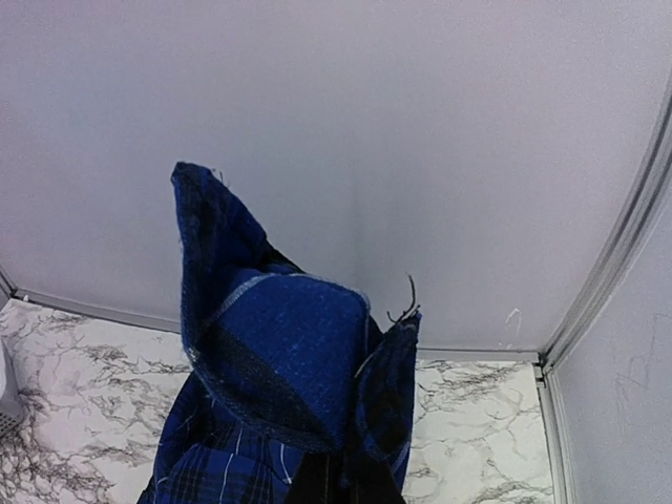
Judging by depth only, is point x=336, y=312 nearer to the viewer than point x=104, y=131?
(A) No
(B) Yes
B
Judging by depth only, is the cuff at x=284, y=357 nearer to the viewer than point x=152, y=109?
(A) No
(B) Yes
B
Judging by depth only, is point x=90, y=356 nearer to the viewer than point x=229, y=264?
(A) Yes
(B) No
B
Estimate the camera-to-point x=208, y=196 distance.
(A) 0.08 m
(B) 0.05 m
A
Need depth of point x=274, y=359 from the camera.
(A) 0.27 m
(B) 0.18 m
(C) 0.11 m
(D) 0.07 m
D
